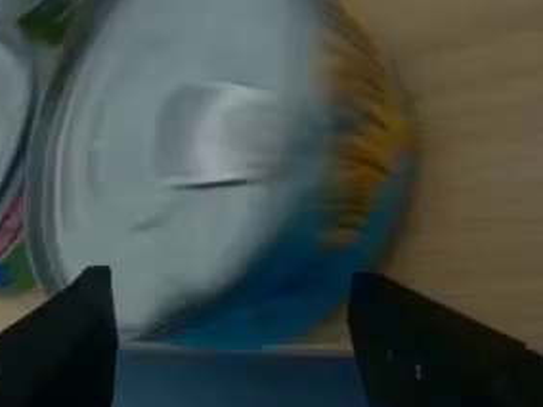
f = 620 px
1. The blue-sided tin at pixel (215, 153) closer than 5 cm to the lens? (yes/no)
no
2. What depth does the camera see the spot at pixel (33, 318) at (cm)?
8.1 cm
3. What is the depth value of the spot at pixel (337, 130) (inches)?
4.4 in
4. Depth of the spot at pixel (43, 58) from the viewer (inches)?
6.9 in
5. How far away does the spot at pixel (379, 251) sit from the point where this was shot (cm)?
13.0 cm
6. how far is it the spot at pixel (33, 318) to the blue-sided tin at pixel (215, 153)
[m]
0.048 m
